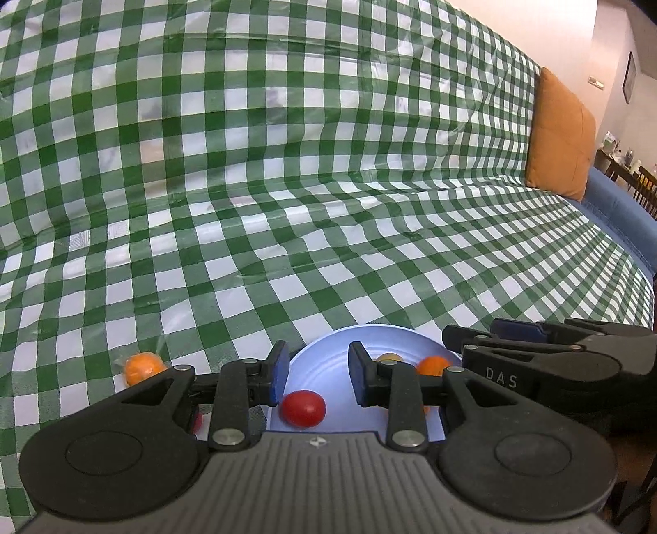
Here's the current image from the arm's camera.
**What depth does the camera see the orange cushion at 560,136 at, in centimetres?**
68.8 centimetres.

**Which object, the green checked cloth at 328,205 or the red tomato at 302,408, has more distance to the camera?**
The green checked cloth.

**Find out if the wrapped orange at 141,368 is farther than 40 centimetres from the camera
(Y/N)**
N.

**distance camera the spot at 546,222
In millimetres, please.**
627 millimetres.

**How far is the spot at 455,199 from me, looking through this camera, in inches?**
22.0 inches.

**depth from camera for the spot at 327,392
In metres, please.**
0.245 metres.

